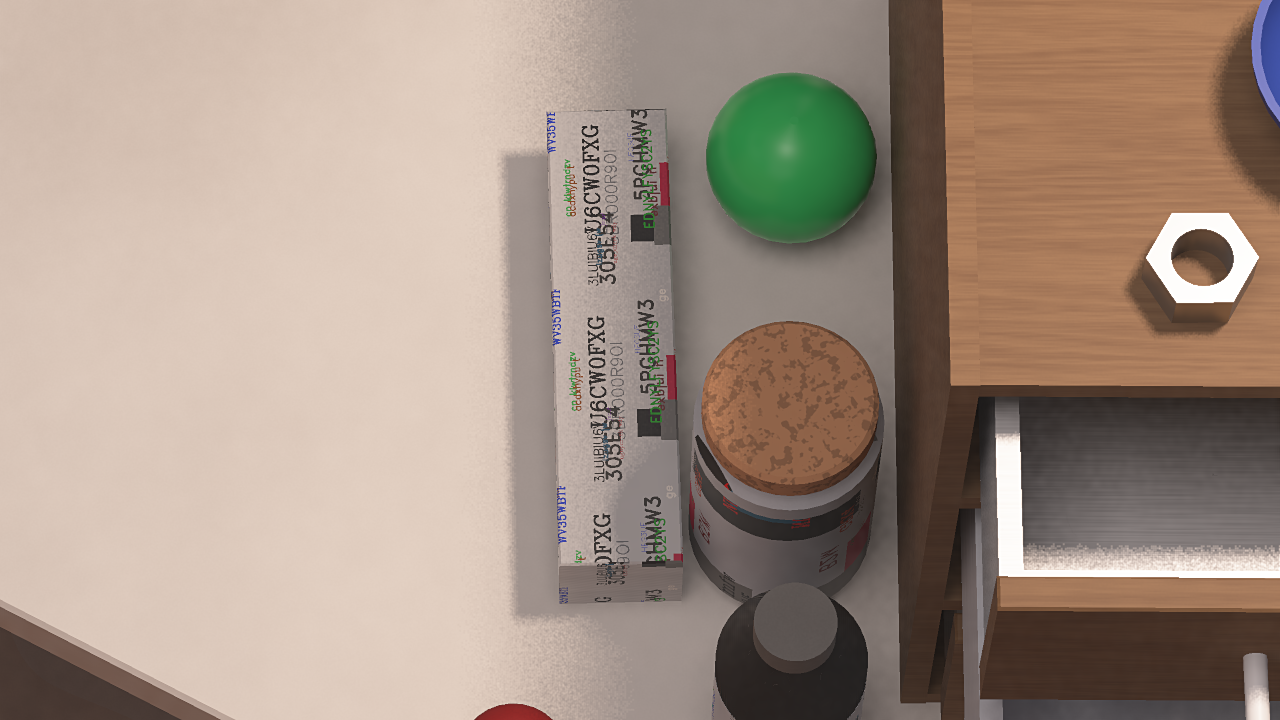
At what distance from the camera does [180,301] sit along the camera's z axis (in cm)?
212.3

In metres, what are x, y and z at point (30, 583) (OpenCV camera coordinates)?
(-0.233, 0.086, 2.076)

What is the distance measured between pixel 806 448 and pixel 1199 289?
0.232 m

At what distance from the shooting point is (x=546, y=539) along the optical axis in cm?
208.5

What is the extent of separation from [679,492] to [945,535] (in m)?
0.176

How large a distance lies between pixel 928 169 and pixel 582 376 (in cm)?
21.8

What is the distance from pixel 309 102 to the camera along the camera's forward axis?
215.7cm

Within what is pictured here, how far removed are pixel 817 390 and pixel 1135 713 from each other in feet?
0.538

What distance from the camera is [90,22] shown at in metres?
2.170

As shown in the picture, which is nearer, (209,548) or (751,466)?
(751,466)

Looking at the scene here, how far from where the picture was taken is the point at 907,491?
2.020 m

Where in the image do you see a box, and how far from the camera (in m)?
(614, 357), 2.069 m

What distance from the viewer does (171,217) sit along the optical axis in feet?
7.010

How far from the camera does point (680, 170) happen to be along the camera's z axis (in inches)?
84.52

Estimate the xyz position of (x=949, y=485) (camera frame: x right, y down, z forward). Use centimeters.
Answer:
(10.6, 4.3, 185.5)

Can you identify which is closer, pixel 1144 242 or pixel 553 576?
pixel 1144 242

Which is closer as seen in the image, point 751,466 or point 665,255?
point 751,466

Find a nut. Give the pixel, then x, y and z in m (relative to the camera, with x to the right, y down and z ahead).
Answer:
[1208,239], at (0.187, -0.040, 1.785)

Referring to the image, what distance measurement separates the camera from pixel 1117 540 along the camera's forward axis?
185.8cm
